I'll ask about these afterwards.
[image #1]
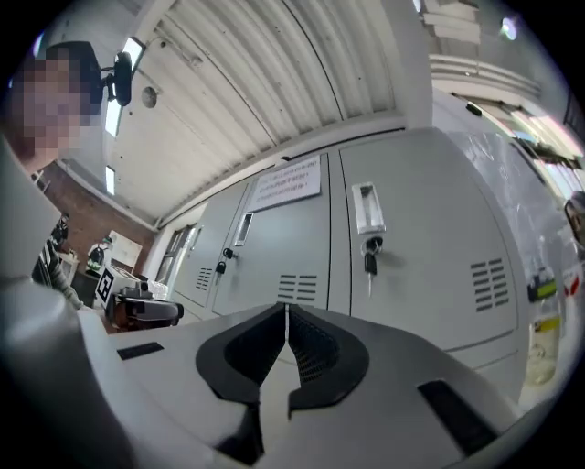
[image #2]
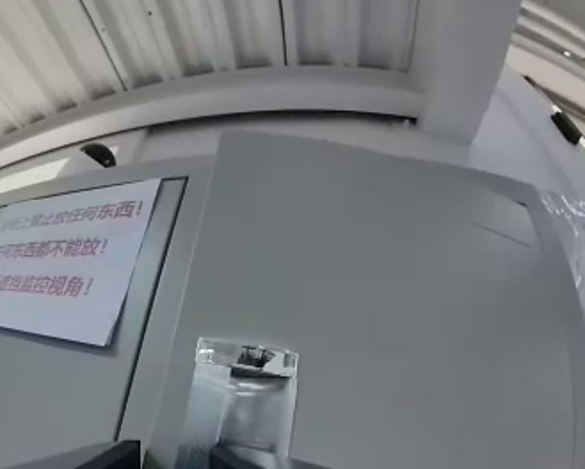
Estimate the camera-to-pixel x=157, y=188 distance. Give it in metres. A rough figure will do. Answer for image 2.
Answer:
About 0.21 meters from the camera.
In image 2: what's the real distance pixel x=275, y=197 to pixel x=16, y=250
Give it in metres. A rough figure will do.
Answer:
Estimated: 0.25 meters.
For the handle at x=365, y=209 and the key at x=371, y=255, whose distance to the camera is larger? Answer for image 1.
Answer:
The more distant is the handle.
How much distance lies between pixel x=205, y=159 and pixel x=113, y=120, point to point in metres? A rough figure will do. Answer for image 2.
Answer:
Straight line: 1.12 meters.
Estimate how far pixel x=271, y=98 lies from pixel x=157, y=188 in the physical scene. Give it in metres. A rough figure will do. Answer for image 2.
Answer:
About 0.97 meters apart.
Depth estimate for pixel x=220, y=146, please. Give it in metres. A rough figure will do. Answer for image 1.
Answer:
Looks like 1.39 meters.
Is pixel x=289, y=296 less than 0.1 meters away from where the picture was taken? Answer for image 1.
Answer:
no
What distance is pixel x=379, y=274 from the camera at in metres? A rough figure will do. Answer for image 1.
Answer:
0.16 meters from the camera.
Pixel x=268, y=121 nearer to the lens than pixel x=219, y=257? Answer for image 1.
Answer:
no
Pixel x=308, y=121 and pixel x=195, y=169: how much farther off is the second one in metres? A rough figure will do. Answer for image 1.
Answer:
Something like 0.60 meters.
